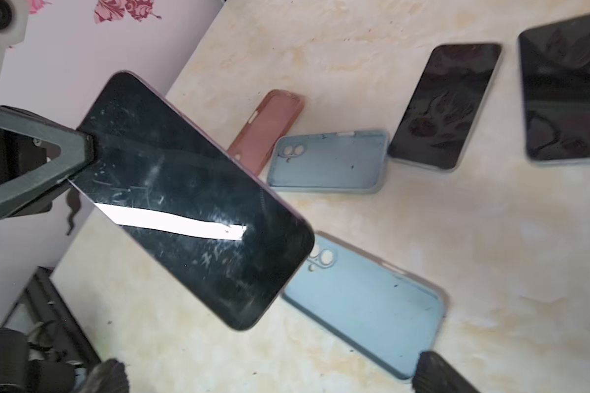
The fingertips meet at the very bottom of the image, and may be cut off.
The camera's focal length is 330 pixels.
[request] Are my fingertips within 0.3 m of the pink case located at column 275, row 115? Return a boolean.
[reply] False
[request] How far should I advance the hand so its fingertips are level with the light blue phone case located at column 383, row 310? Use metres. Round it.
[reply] 0.15 m.
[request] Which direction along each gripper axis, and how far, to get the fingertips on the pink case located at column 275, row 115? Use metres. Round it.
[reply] 0.01 m right; 0.05 m down; 0.42 m forward.
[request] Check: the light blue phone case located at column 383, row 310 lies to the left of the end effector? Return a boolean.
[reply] False
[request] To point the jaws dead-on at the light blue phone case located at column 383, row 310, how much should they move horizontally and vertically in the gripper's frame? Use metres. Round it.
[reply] 0.10 m right; 0.14 m down.
